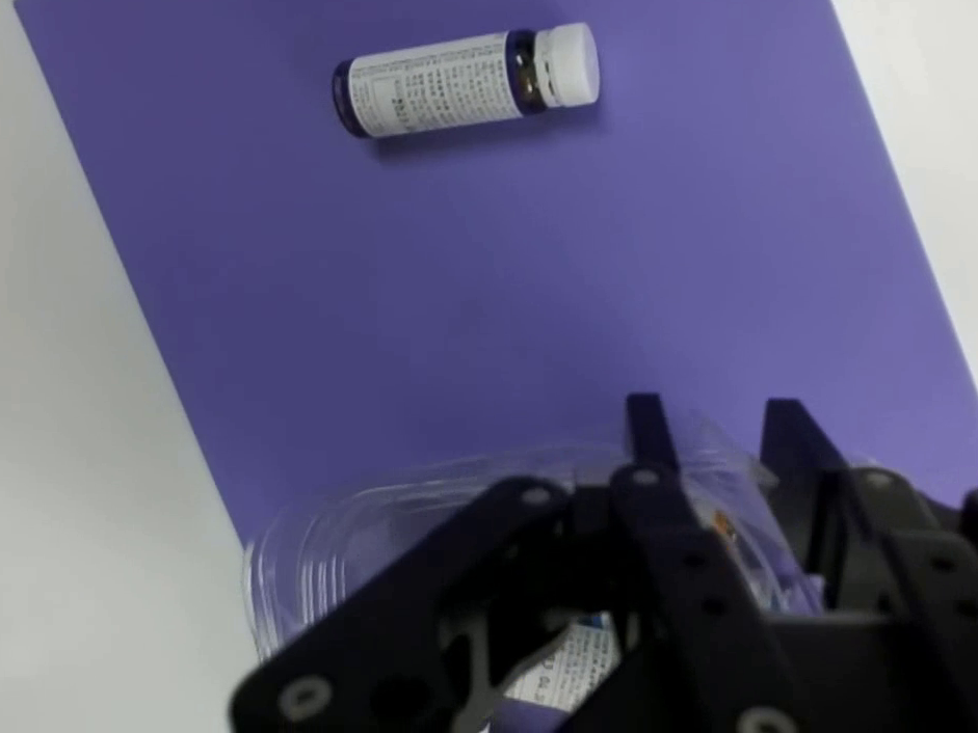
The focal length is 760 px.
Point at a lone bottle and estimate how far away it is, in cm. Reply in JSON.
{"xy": [443, 88], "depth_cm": 22.3}
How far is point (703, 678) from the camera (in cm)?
7.5
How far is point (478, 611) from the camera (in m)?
0.10
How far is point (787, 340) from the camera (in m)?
0.23
